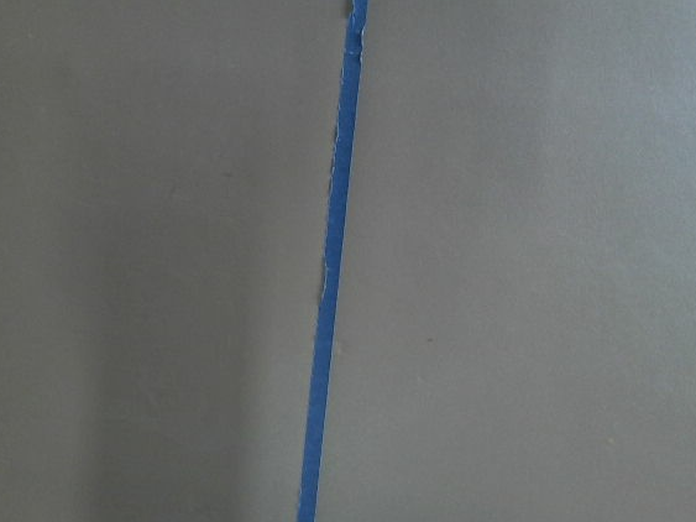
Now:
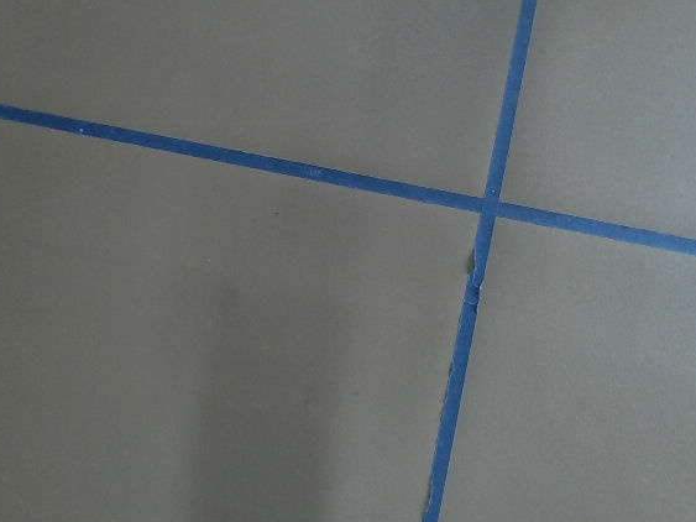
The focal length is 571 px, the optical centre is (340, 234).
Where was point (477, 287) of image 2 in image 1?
[359, 33]
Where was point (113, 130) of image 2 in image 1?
out of view
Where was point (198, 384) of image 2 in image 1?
[42, 185]
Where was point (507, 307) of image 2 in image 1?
[396, 53]
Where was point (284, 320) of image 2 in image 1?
[134, 99]
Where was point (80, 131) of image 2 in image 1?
out of view
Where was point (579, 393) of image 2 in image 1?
[485, 146]
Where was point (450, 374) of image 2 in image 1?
[336, 140]
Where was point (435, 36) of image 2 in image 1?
out of view
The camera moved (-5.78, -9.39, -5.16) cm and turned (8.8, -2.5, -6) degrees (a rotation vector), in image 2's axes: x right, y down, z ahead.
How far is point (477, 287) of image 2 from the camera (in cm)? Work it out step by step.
In image 1: (359, 33)
Lens distortion: small
Without the rotation = (359, 33) rotated by (-8.8, 2.5, 6) degrees = (398, 131)
Disparity in y = 131 - 287 = -156 px
Pixels from centre = 131 - 234 = -103 px
Depth = (focal length * move down - pixels from centre * move ahead) / disparity = (571 * (-9.39) - (-103) * (-5.16)) / (-156) = (-5361.69 - 531.48) / (-156) = -5893.17 / (-156) = 37.8 cm
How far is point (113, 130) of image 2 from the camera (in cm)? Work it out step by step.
In image 1: out of view, so can't triangulate
Depth by eye: about 39.9 cm
